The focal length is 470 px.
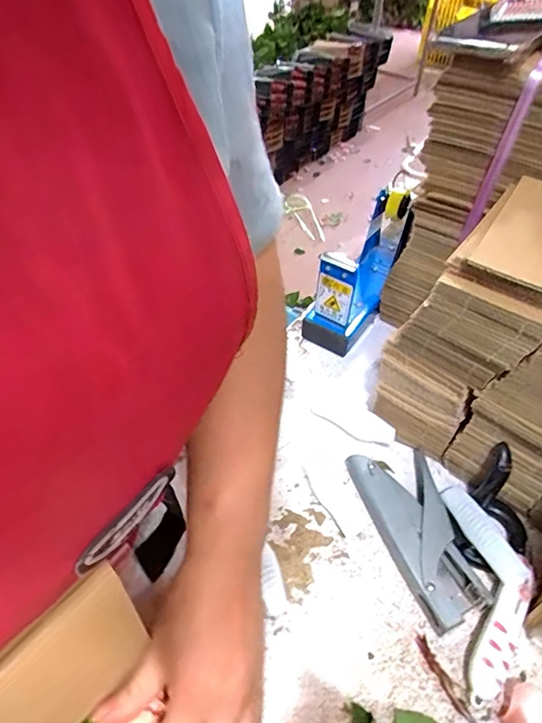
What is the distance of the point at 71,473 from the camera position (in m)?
0.134

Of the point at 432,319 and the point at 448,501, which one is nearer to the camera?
the point at 432,319

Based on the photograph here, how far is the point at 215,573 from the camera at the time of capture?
0.898ft

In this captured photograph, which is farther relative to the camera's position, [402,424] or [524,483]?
[402,424]

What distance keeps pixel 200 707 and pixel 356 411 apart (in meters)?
0.303

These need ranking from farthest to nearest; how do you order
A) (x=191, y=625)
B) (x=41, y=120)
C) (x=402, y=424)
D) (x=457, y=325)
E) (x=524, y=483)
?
1. (x=402, y=424)
2. (x=524, y=483)
3. (x=457, y=325)
4. (x=191, y=625)
5. (x=41, y=120)

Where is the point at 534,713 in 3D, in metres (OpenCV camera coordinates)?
(0.181, 0.241, 0.323)

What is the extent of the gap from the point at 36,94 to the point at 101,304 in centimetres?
5.5

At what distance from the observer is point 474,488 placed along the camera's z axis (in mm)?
442

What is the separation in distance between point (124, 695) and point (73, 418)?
230mm

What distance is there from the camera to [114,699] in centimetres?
27.1

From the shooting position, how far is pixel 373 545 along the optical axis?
404mm

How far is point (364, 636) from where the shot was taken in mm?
357

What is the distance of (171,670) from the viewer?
256mm

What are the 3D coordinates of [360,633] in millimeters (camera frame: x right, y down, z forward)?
(68, 206, 358)

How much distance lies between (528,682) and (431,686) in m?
0.069

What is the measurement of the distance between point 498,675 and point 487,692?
0.045 feet

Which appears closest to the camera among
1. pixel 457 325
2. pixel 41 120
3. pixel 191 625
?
pixel 41 120

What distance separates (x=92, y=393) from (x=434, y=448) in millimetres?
382

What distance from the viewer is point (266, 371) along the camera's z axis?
0.998 ft

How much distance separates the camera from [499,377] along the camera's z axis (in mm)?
348

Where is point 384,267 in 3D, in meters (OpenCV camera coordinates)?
(0.146, -0.121, 0.604)

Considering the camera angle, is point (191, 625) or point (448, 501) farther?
point (448, 501)
